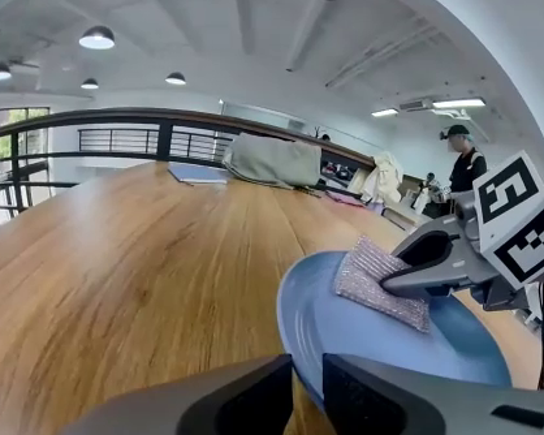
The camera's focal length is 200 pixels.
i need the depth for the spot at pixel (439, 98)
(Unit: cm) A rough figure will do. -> Depth: 286 cm.
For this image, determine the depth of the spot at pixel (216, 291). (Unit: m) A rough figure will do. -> Its depth is about 0.18 m.
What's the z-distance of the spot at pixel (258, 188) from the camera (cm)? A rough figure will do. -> Maybe 66 cm.
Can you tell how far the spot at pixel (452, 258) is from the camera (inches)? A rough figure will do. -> 5 in, roughly.
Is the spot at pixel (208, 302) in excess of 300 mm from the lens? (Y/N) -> N
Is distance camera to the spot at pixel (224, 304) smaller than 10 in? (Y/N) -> Y
